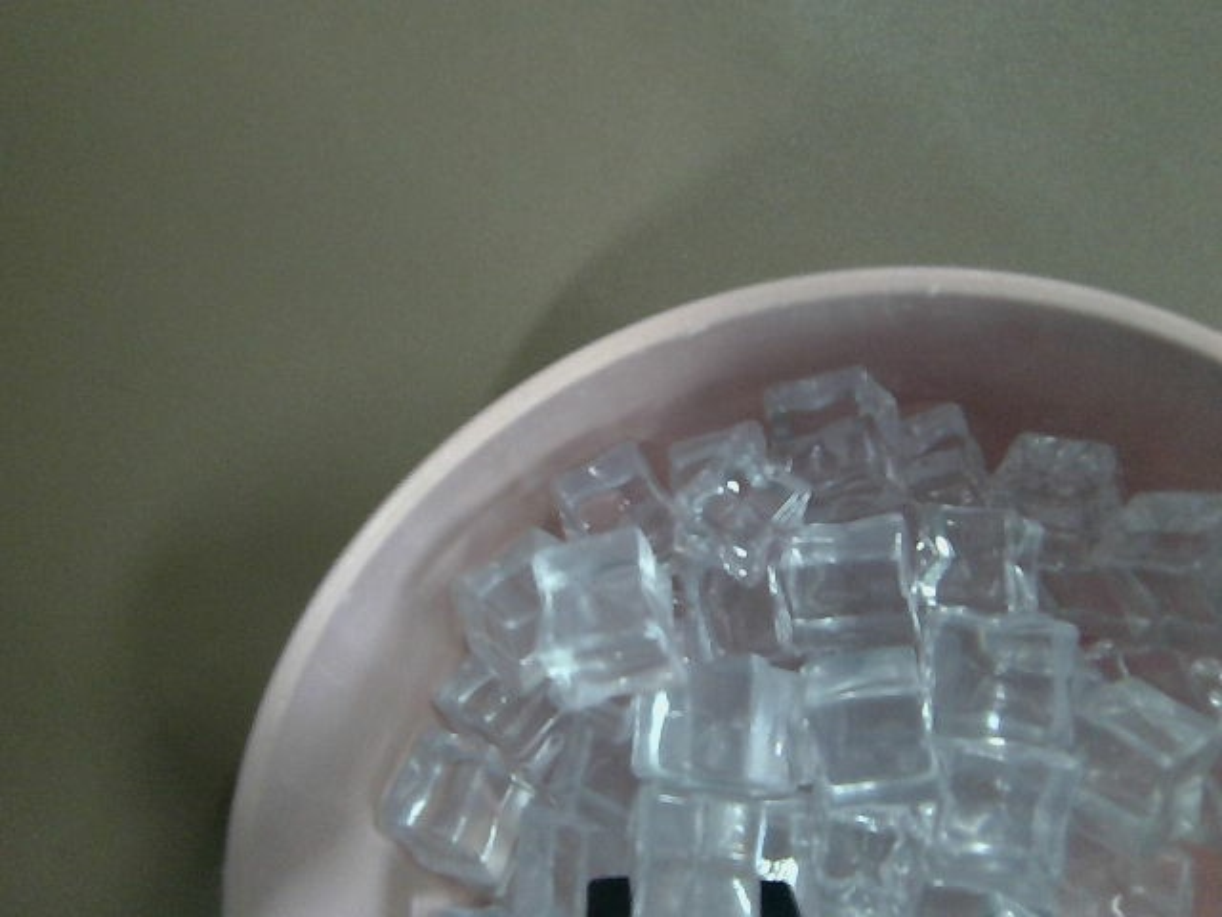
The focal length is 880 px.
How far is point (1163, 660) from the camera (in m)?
0.16
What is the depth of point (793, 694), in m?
0.17
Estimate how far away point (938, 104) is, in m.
0.21
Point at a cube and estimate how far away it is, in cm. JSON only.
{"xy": [604, 621], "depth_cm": 15.4}
